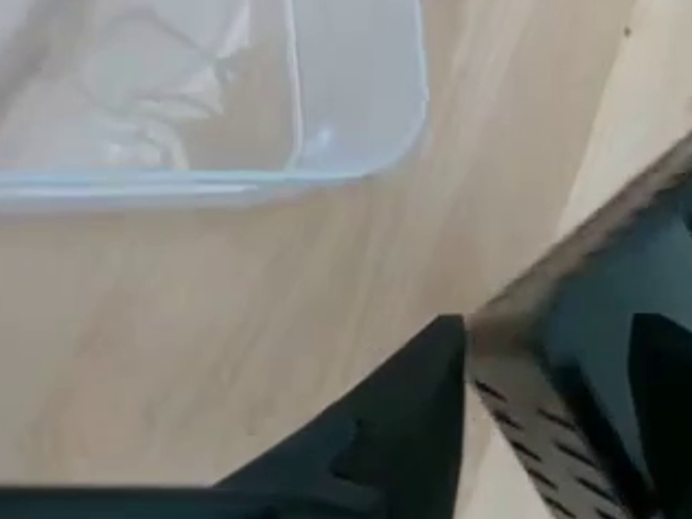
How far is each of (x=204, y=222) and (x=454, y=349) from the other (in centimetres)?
15.9

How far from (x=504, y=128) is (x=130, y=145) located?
13.7cm

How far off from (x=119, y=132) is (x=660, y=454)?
0.19 m

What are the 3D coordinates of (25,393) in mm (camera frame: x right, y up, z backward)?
(-87, -37, -218)

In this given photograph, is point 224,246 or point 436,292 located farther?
point 436,292

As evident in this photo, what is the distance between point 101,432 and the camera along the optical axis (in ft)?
0.73

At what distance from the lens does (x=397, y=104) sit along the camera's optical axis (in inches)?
10.38

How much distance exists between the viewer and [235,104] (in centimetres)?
24.4

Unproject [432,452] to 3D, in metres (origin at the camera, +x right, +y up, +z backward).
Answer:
(0.009, -0.020, -0.075)

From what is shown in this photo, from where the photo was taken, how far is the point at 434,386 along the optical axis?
79mm

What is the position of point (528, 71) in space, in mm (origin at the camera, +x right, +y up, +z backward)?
(76, 78, -284)

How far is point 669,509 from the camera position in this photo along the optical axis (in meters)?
0.09

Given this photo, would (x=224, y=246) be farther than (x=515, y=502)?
No

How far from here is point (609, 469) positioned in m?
0.10

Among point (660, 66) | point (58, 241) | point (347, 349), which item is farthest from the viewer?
point (660, 66)

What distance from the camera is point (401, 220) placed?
259mm

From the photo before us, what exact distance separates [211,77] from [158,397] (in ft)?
0.34

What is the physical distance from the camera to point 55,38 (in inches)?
9.04

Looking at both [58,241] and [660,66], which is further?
[660,66]

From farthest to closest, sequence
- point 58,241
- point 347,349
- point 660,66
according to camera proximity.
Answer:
point 660,66 → point 347,349 → point 58,241

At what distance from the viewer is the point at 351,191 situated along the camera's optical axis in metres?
0.25

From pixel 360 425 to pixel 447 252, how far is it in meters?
0.20

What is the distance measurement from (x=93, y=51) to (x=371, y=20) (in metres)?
0.10
